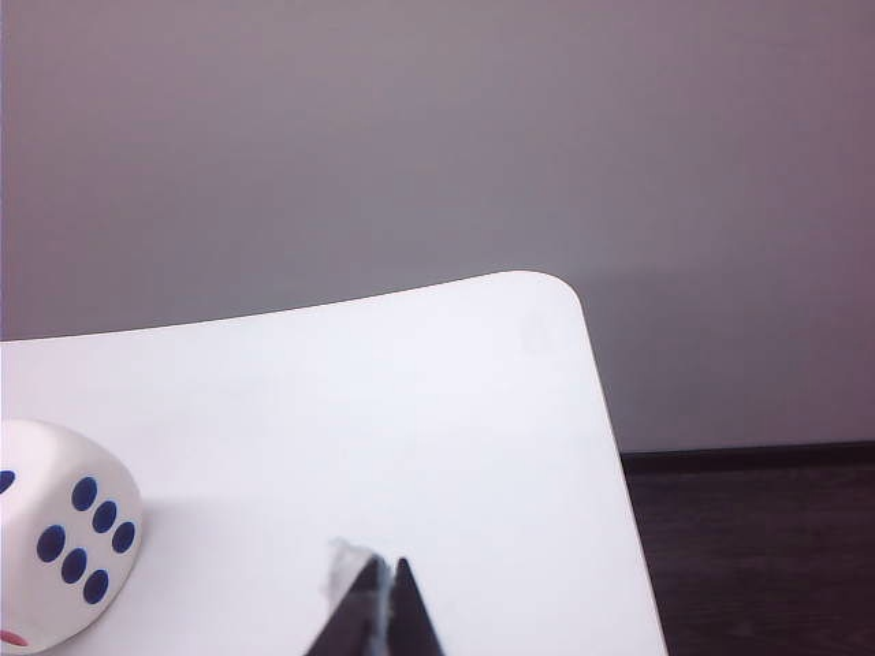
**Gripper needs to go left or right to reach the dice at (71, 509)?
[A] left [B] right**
A

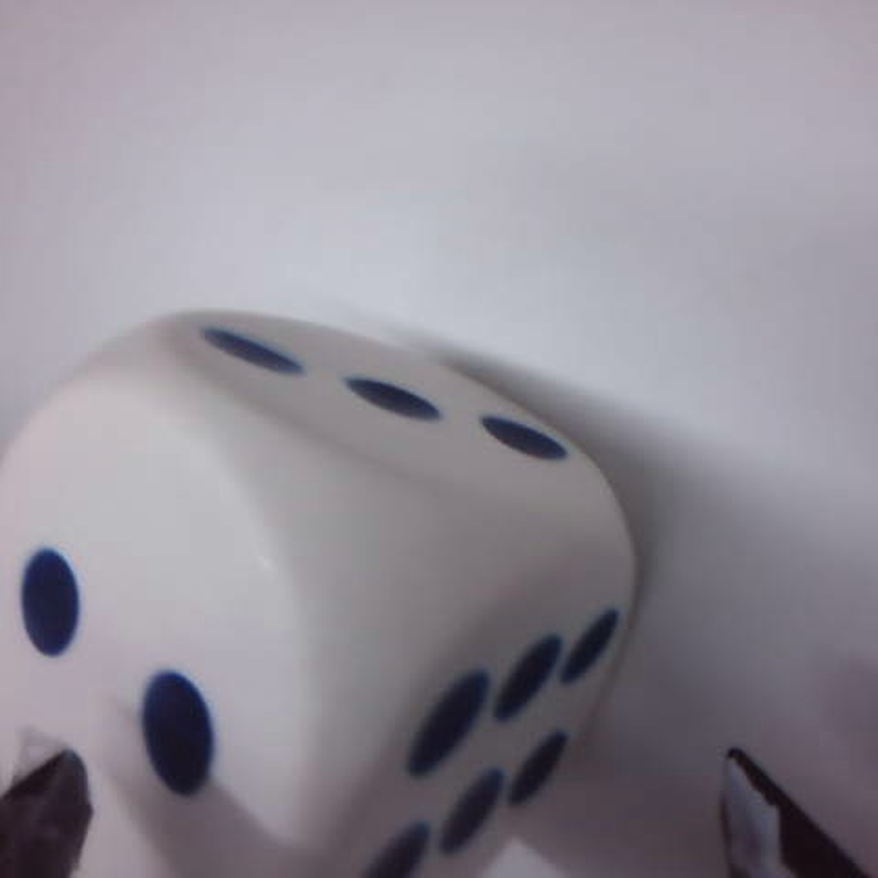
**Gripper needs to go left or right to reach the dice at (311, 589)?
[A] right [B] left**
B

